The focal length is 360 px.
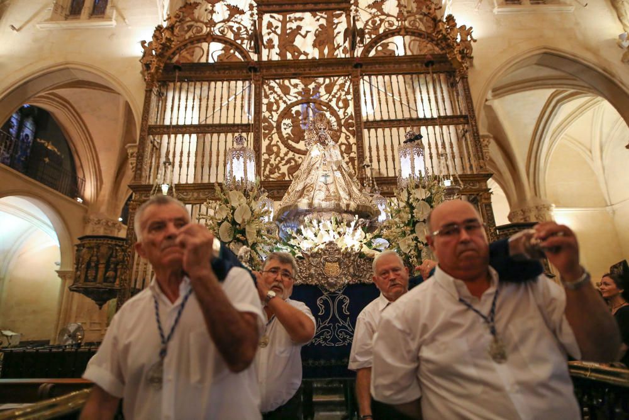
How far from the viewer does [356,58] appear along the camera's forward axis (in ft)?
22.3

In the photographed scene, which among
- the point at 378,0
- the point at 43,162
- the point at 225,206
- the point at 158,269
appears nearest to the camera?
the point at 158,269

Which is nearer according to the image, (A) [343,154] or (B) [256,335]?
(B) [256,335]

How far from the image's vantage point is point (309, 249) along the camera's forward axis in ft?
10.9

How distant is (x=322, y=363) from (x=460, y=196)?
3.71m

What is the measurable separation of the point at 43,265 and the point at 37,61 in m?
9.74

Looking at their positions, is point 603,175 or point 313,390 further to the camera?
point 603,175

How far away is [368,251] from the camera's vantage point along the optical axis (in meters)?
3.35

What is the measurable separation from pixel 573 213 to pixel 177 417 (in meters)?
15.6

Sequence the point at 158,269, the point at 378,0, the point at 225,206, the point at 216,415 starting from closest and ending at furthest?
the point at 216,415 < the point at 158,269 < the point at 225,206 < the point at 378,0

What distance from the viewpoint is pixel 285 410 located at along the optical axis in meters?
1.98

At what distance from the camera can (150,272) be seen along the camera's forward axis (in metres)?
5.57

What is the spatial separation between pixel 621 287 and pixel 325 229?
243cm

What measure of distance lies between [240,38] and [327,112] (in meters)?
2.45

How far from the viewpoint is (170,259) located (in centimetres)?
113

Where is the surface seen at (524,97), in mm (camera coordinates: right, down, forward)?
(6320, -3392, 10828)

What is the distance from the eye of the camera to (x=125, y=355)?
1135 mm

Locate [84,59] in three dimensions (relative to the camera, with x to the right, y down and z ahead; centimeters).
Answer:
(-496, -325, 776)

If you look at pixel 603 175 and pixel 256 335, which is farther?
pixel 603 175

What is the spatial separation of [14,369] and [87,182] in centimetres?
939

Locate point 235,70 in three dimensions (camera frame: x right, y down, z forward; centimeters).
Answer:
(-152, -267, 691)

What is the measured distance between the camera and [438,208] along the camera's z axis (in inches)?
52.1

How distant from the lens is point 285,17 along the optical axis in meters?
7.44
